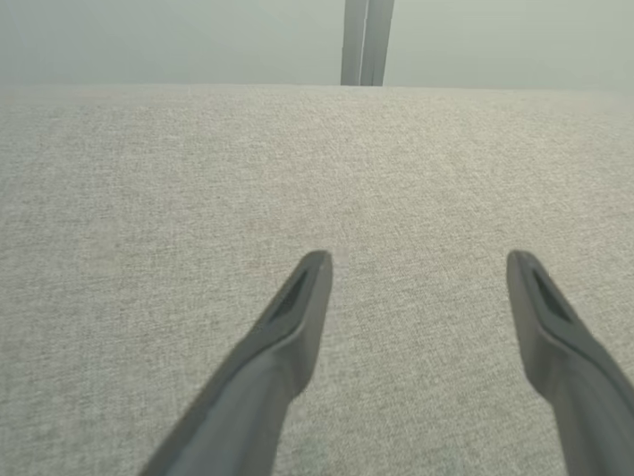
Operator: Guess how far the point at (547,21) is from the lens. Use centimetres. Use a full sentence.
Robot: The point at (547,21) sits 71.0 centimetres from the camera.
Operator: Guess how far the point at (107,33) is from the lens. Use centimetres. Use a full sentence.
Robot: The point at (107,33) sits 60.5 centimetres from the camera.
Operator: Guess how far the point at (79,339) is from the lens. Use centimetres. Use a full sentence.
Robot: The point at (79,339) sits 17.4 centimetres from the camera.
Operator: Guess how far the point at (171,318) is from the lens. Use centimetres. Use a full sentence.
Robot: The point at (171,318) sits 18.1 centimetres from the camera.
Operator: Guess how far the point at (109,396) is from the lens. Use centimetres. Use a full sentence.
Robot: The point at (109,396) sits 15.8 centimetres from the camera.
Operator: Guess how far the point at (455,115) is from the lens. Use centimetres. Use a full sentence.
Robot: The point at (455,115) sits 34.6 centimetres from the camera.
